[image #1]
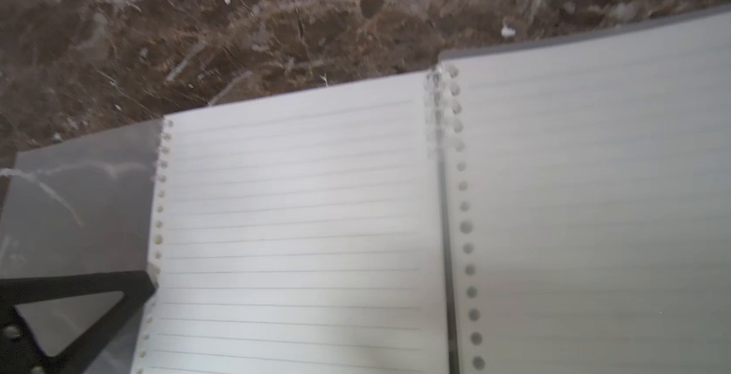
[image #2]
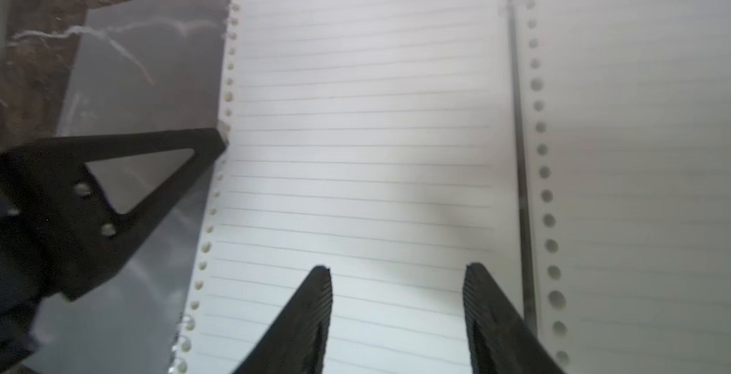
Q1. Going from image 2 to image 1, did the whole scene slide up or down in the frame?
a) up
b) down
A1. b) down

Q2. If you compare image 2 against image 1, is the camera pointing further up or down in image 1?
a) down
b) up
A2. b) up

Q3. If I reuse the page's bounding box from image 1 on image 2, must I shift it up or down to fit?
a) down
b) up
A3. b) up

